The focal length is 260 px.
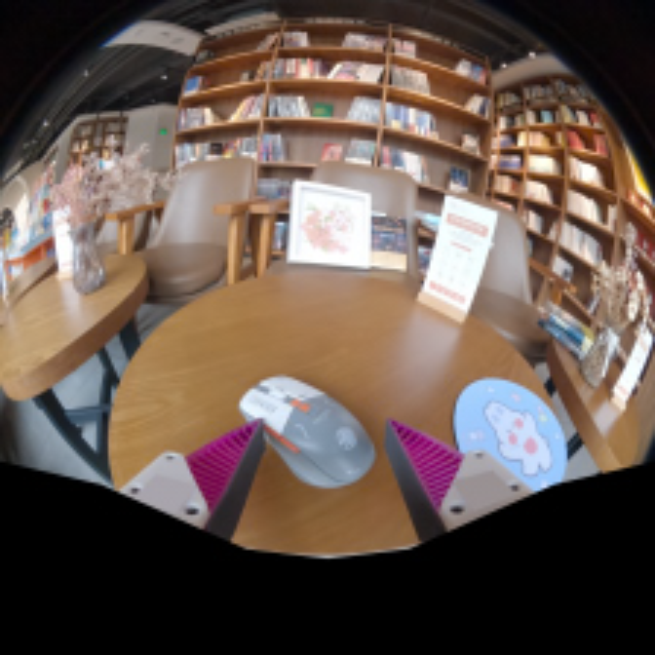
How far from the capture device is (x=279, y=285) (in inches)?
18.42

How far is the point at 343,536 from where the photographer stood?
0.14 metres

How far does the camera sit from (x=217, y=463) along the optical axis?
9.7cm

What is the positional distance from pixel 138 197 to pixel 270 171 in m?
1.78

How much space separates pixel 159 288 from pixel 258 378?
2.050 feet

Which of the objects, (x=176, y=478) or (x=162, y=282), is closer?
(x=176, y=478)

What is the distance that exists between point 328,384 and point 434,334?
0.21 m

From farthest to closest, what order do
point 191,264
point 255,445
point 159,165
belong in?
1. point 159,165
2. point 191,264
3. point 255,445

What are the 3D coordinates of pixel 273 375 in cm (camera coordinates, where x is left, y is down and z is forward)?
(5.9, 5.4, 27.2)

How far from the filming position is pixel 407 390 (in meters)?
0.28

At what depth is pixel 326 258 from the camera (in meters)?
0.84

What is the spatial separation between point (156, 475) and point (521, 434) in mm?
345

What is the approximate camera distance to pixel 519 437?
21.5 cm

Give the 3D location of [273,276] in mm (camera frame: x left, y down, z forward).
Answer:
(109, -101, 502)

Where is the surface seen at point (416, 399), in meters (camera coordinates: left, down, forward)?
(-0.100, 0.081, 0.267)

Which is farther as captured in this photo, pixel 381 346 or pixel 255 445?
pixel 381 346

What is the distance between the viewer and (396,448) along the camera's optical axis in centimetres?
12.2

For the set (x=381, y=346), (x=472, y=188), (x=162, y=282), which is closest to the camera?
(x=381, y=346)

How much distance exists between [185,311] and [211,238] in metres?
0.77

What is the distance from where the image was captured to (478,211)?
0.35 meters

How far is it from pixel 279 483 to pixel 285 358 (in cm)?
15.5

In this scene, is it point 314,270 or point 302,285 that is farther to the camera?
point 314,270

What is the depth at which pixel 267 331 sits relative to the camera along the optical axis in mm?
338
